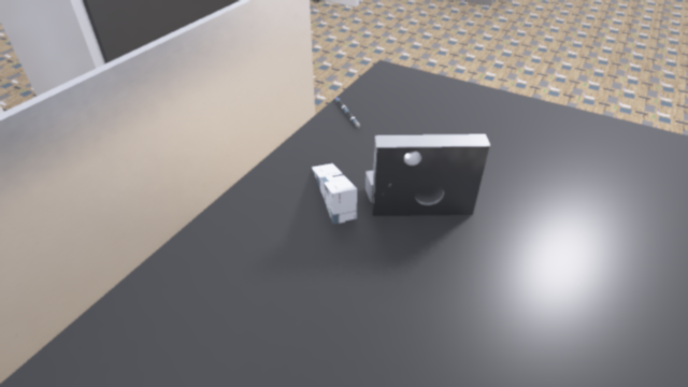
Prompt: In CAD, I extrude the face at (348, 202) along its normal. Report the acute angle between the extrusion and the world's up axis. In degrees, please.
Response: 90

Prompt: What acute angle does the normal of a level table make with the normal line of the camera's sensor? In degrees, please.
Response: 49

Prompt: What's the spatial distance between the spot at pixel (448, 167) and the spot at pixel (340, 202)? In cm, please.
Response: 19.8

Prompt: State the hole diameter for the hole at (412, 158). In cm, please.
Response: 2.9

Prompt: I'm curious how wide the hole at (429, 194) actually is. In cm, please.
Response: 5.1

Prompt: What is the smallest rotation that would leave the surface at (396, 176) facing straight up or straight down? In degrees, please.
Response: 90

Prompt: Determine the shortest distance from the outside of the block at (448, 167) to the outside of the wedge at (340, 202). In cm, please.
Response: 3.2

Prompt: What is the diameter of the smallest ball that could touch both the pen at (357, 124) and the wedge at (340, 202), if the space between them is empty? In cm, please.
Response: 14.8

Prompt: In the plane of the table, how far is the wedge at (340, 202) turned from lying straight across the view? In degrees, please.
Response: 74

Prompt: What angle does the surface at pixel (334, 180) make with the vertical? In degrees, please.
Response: 67

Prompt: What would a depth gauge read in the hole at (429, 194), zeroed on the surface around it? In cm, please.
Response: 0.5

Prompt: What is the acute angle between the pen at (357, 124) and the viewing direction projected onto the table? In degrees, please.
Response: 22

